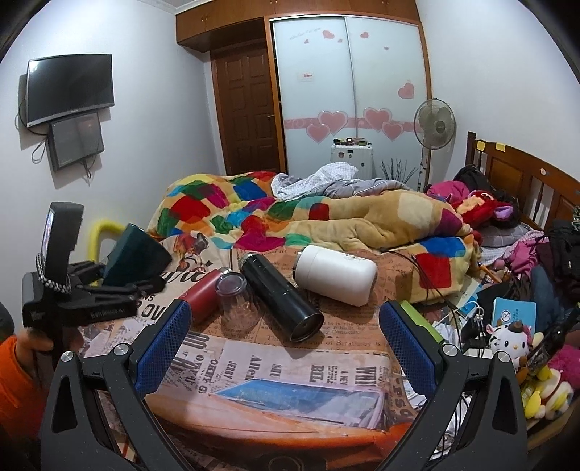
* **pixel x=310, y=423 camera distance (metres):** 0.22
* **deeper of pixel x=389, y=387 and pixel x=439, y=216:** pixel x=439, y=216
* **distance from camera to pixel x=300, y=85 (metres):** 1.75
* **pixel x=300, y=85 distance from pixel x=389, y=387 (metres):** 2.24
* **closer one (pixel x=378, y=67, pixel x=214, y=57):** pixel x=378, y=67
